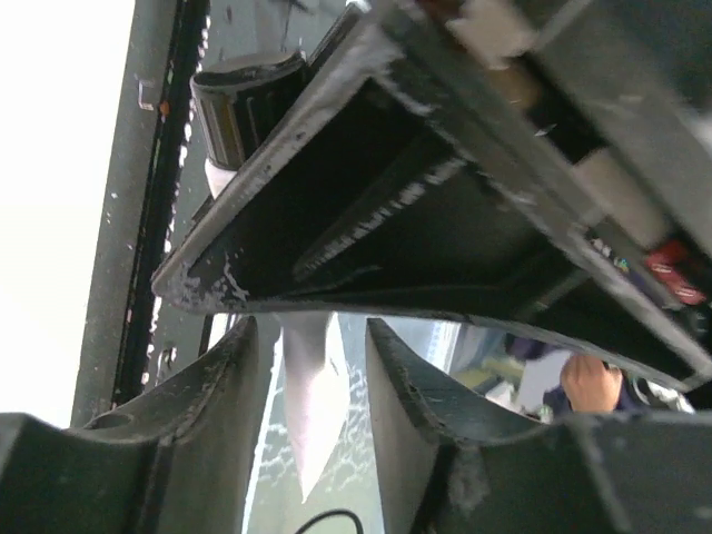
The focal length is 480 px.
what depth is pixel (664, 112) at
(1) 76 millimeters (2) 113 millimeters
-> (1)
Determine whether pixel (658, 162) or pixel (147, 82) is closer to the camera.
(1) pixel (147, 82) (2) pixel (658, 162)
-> (2)
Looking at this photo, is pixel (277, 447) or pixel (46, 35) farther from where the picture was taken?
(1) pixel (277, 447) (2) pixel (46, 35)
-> (1)
